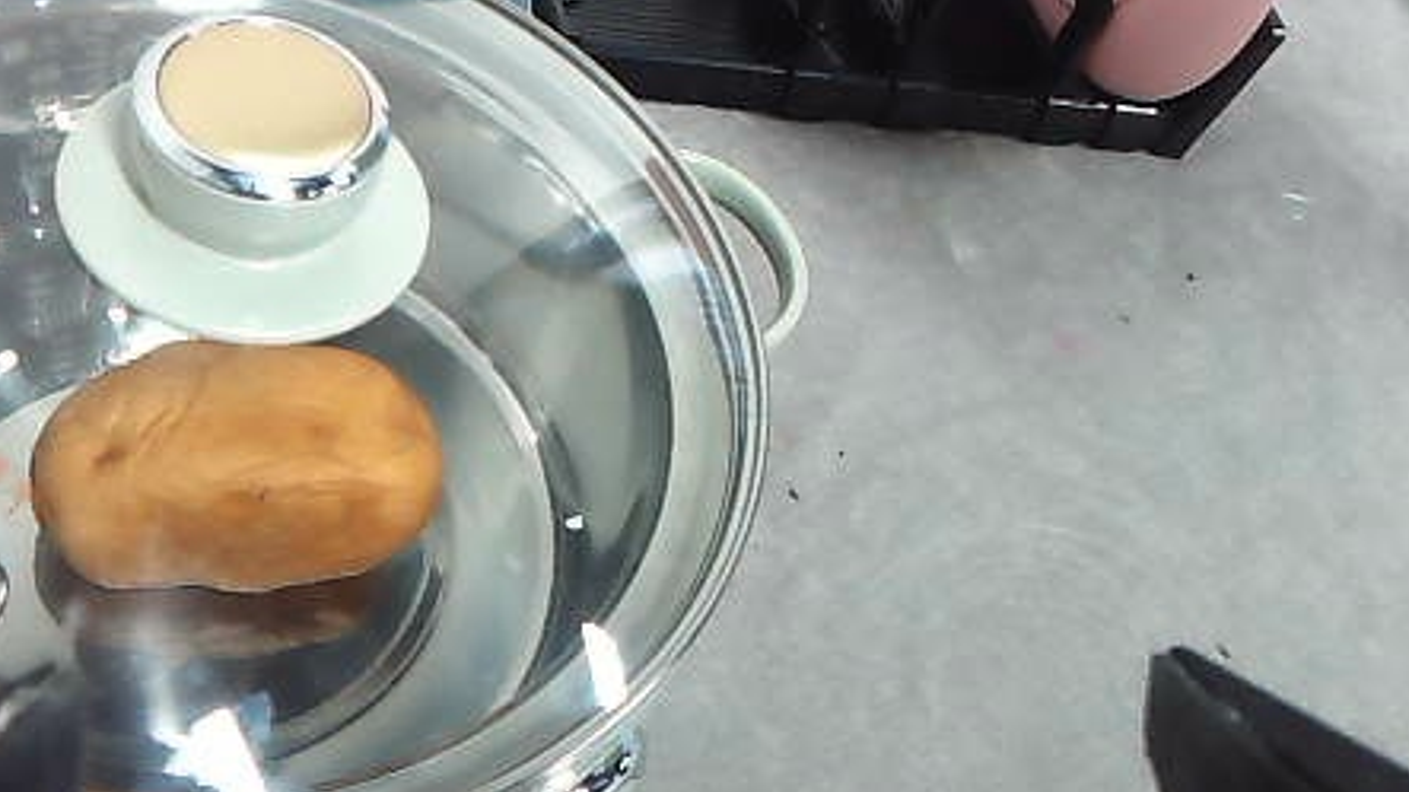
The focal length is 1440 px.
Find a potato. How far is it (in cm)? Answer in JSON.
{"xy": [208, 462], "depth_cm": 32.7}
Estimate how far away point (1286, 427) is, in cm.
60.3
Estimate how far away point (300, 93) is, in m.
0.27
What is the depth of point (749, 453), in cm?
32.6
